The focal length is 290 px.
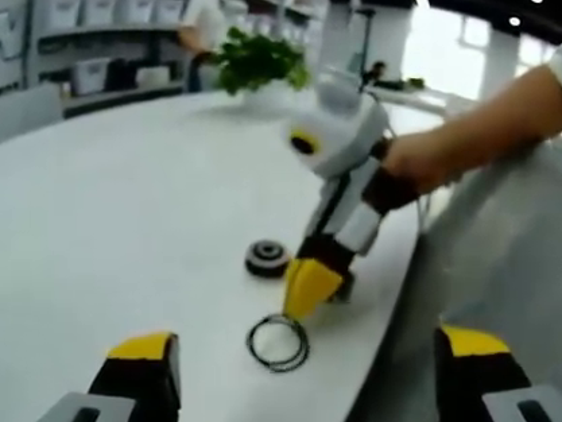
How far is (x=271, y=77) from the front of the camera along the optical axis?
848 millimetres

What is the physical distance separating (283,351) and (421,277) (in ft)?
0.650

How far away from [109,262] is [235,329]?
0.158 m

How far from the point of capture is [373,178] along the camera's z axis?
197 millimetres

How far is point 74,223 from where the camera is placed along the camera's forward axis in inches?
12.39

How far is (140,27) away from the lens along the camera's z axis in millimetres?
1703

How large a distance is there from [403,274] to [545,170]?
190mm

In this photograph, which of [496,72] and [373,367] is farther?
[496,72]

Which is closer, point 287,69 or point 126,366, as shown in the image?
point 126,366

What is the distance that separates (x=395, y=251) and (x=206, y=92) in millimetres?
1376

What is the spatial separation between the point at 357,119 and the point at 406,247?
201 mm

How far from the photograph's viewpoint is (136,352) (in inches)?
3.50

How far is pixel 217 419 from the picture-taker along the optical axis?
0.147 m

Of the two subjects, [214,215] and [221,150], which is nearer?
[214,215]

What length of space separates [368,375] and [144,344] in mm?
174

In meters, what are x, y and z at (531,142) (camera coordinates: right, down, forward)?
(0.267, -0.073, 0.214)

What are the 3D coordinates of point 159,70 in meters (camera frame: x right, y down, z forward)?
(-1.149, -1.284, 2.272)

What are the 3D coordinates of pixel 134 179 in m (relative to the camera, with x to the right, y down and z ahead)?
(-0.247, -0.050, 0.436)

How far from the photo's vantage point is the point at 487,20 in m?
3.107

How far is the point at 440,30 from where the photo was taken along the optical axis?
3662 mm

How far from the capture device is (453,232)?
0.982 feet

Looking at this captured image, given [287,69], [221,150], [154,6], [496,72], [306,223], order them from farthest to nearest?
[496,72]
[154,6]
[287,69]
[221,150]
[306,223]

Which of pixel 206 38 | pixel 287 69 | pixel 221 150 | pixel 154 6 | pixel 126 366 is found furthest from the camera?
pixel 154 6
